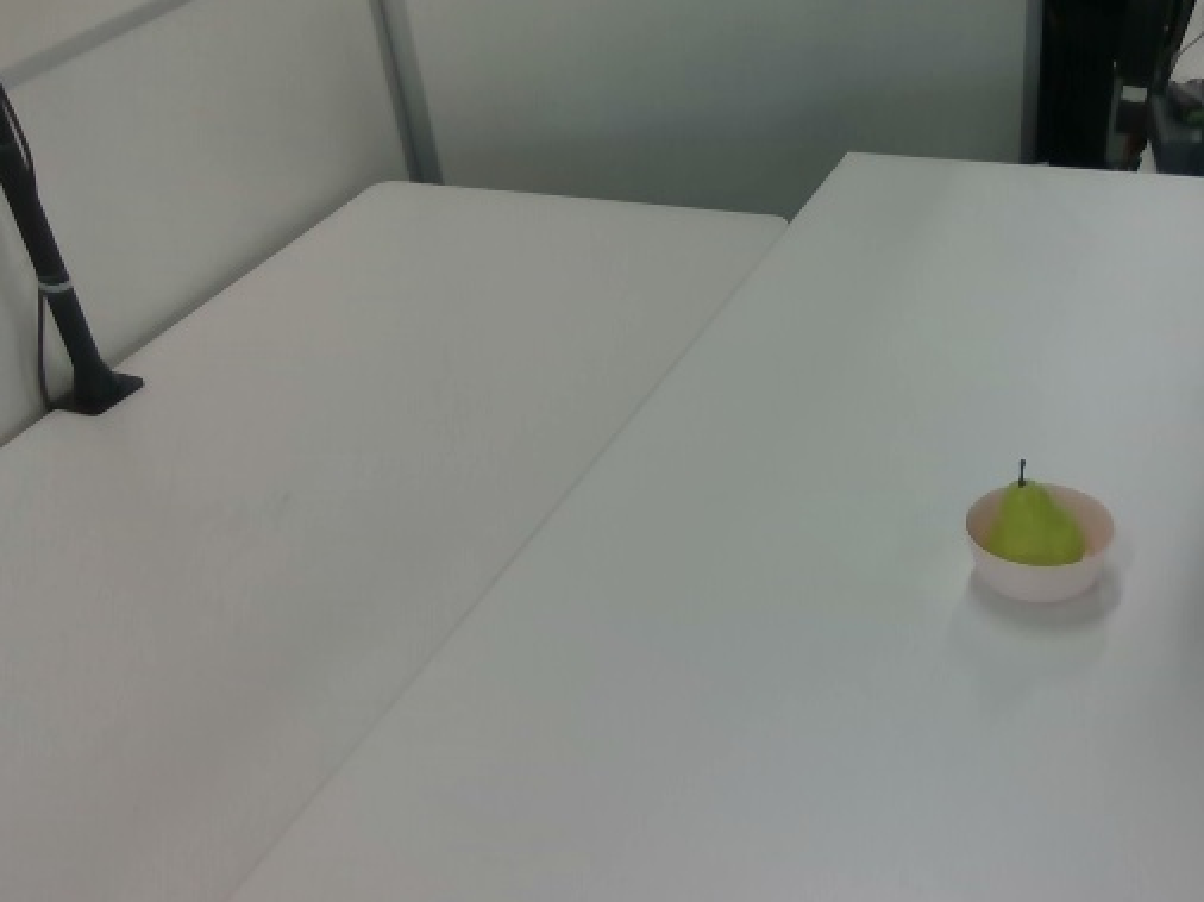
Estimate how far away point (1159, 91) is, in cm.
110.9
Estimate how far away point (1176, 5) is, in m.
1.01
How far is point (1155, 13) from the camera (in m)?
0.97
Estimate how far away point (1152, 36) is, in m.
0.98
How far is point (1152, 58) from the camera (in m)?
0.98
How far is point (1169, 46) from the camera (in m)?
1.01
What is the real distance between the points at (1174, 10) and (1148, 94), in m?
0.06
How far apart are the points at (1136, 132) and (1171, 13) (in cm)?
8.2
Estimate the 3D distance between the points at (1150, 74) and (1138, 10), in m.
0.04
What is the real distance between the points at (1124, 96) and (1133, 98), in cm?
0.7
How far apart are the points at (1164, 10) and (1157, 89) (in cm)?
14.4
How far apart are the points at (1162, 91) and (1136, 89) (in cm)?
10.6
